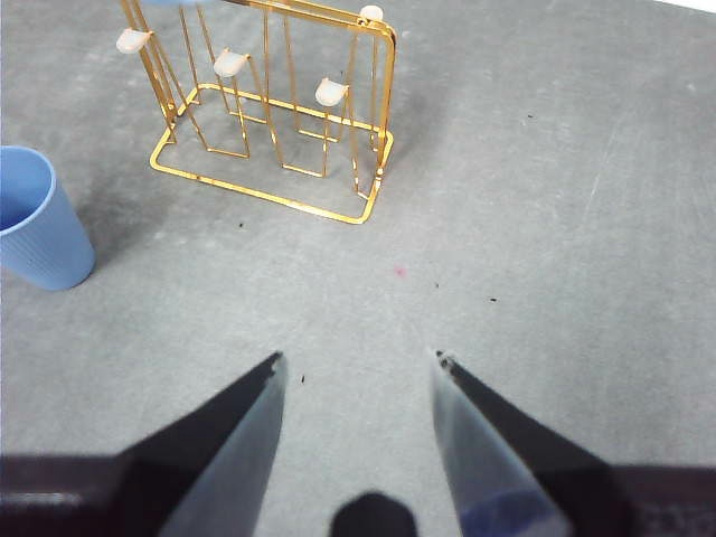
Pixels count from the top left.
Q: In the left-right direction, how far is the cup from the fingers, in mm? Format: JSON Positive means right.
A: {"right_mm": -238}
Q: By how much should the gripper move forward to bring its tips level with the cup, in mm? Format: JSON
A: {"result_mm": 242}
